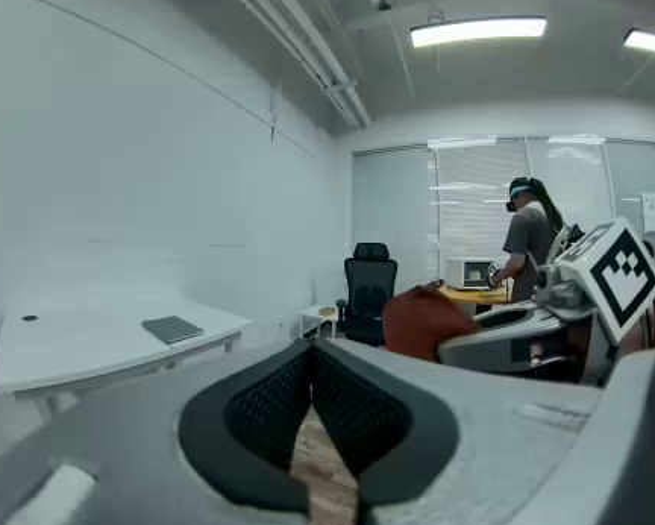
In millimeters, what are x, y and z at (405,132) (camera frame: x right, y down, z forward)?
(1054, -1681, 2635)

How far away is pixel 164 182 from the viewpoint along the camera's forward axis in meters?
1.070

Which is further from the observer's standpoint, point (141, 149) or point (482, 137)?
point (482, 137)

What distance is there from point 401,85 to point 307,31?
6.298ft

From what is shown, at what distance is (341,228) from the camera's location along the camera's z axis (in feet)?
9.930

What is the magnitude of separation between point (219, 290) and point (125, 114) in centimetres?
121.9

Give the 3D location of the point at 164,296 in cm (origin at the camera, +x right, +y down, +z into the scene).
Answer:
(-91.4, 21.9, 113.4)

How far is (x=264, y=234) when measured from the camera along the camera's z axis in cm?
188.7

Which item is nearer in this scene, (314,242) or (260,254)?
(260,254)

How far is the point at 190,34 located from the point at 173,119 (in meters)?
0.704

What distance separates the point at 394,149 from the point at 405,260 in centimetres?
146.4

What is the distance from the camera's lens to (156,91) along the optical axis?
0.895 m

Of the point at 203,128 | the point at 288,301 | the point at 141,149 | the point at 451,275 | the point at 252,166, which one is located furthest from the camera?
the point at 288,301

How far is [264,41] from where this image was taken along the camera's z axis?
1598 mm

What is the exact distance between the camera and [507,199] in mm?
2264

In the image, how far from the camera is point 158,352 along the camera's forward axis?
23.43 inches

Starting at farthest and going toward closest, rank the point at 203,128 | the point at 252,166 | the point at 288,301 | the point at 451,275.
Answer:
the point at 288,301, the point at 451,275, the point at 252,166, the point at 203,128

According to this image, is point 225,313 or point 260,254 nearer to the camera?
point 225,313

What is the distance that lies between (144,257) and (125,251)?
0.371ft

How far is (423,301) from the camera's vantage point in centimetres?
21.6

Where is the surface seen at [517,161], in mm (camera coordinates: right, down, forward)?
(2331, -1133, 2152)

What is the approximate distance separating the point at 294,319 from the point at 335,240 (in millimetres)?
1220

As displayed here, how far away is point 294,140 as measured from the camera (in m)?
2.196
